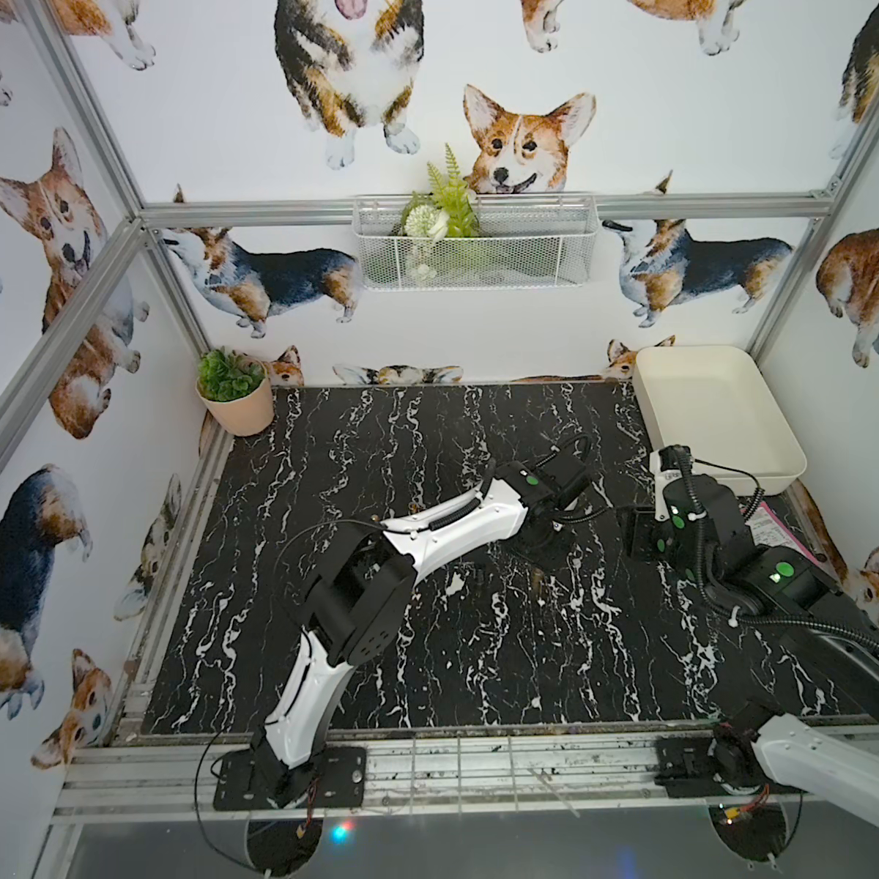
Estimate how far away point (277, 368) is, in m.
1.23
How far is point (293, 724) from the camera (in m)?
0.61
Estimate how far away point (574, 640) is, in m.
0.88
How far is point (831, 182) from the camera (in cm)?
93.4
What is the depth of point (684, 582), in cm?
93.5
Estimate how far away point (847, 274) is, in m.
0.95
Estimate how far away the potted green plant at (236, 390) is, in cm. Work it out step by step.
Actual span ≈ 13.0 cm
Edge pixels: (205, 405), (267, 374)
Span in the image = sqrt((267 - 205)^2 + (405 - 374)^2) = 69 px
Focal length ≈ 550 px
Depth = focal length * actual span / span in the image = 550 * 13.0 / 69 = 103.6 cm
